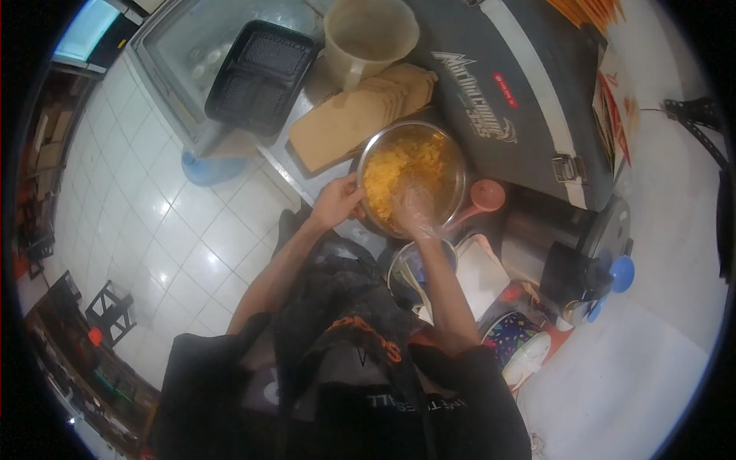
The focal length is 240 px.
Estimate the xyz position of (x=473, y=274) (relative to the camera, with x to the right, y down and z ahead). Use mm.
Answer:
(309, 157, 679)

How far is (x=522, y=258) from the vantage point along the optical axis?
0.55 m

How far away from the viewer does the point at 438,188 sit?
572mm

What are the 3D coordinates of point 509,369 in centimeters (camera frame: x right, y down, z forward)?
(47.0, 50.6, 60.5)

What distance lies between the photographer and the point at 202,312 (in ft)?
3.96

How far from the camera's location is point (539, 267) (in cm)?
50.6

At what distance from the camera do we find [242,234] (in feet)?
4.06

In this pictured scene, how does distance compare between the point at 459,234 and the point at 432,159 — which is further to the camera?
the point at 459,234

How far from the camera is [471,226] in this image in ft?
2.11

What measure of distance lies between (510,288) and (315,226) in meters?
0.71

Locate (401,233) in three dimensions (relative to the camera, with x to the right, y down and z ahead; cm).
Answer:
(5.4, 1.9, 47.2)

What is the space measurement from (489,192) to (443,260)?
311 millimetres

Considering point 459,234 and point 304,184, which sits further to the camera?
point 459,234

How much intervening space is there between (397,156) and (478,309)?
58.5 centimetres

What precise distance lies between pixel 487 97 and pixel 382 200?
0.31m

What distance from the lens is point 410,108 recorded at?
40.2 centimetres

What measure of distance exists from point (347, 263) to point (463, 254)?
350 millimetres

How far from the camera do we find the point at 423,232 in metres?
0.43

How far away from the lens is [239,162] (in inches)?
39.11

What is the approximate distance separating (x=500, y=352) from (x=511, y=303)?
0.665ft
